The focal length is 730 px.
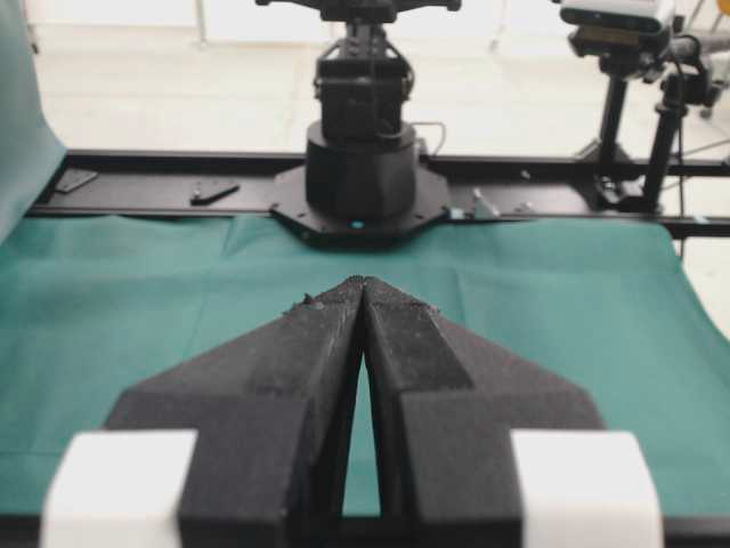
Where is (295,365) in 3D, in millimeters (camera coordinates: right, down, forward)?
(-6, 10, 72)

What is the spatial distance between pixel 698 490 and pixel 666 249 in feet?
0.904

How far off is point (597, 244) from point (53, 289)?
1.545 ft

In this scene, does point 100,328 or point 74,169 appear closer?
point 100,328

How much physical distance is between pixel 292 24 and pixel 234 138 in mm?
1093

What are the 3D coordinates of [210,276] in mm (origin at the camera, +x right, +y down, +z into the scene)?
(-117, 6, 599)

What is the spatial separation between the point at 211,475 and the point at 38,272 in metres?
0.585

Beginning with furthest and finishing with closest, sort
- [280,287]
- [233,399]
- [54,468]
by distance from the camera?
[280,287]
[54,468]
[233,399]

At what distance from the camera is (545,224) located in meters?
0.689

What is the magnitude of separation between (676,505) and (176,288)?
39.0 cm

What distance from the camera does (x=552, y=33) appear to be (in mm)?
3522

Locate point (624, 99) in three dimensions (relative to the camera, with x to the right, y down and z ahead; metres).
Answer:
(0.299, -0.186, 0.793)

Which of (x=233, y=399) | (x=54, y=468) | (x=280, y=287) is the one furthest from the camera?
(x=280, y=287)

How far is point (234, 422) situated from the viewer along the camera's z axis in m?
0.059

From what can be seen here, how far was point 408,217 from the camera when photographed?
2.208 feet

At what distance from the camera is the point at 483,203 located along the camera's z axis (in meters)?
0.718

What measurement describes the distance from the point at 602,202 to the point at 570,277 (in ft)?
0.567

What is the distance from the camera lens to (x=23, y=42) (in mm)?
647

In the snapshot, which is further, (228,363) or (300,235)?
(300,235)

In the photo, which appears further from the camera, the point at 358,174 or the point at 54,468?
the point at 358,174

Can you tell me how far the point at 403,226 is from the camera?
65.7cm

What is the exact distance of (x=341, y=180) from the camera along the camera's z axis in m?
0.647

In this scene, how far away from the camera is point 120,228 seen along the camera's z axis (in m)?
0.650
